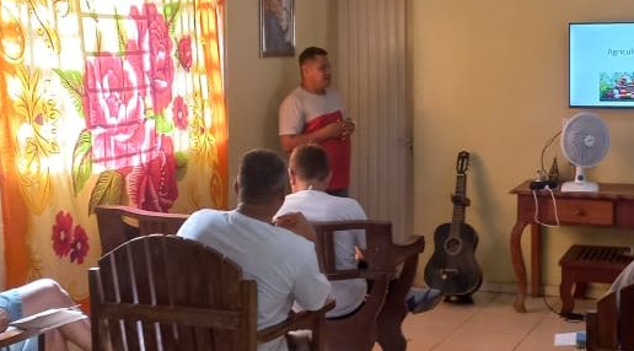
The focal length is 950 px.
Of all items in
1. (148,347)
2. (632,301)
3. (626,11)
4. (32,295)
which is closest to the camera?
(632,301)

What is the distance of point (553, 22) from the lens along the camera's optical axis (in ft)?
18.8

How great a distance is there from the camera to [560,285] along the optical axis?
18.3 feet

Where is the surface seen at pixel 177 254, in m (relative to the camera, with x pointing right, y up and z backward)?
(-0.40, -0.23, -2.92)

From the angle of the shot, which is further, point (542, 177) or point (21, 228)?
point (542, 177)

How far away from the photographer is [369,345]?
3933 millimetres

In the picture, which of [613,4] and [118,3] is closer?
[118,3]

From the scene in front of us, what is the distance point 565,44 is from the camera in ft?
18.8

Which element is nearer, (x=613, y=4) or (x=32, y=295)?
(x=32, y=295)

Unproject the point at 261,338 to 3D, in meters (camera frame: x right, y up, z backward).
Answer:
(-0.16, -0.49, -2.94)

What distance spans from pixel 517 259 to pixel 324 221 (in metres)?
2.07

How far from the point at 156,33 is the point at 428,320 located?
2195 mm

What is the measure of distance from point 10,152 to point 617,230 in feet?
11.6

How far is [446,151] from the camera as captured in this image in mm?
6150

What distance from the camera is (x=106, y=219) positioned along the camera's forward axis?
3953mm

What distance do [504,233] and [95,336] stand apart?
347cm

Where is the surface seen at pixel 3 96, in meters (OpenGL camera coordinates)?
(-1.16, 0.30, -3.77)

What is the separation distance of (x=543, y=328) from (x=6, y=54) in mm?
3128

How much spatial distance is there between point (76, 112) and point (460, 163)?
8.63 ft

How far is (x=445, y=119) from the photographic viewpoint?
6129mm

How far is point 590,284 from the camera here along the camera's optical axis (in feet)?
18.8

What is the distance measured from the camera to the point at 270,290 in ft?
10.1

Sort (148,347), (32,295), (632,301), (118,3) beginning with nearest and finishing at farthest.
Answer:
(632,301) → (148,347) → (32,295) → (118,3)
